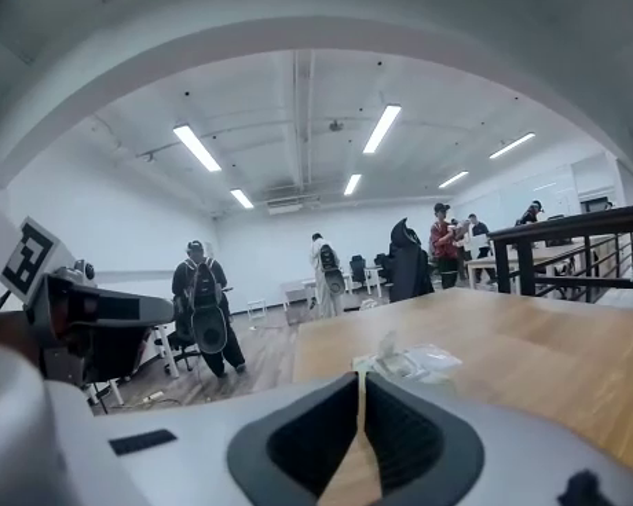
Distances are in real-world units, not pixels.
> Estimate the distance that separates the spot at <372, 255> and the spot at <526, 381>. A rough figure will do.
597 cm
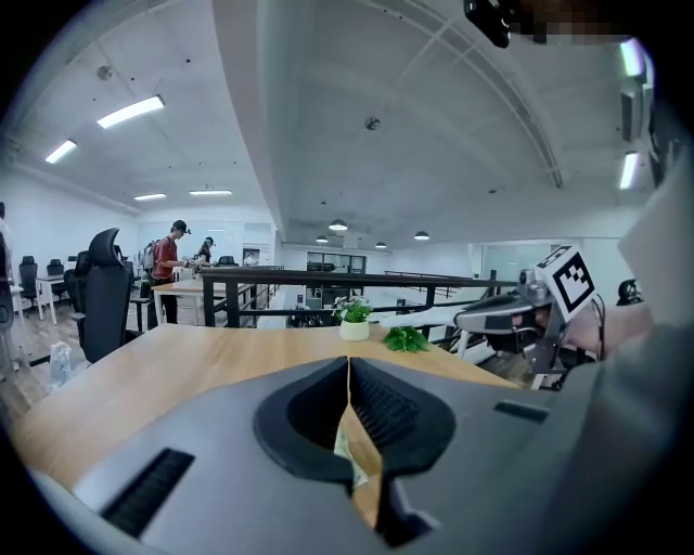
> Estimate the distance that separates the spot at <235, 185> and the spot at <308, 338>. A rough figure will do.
555 cm
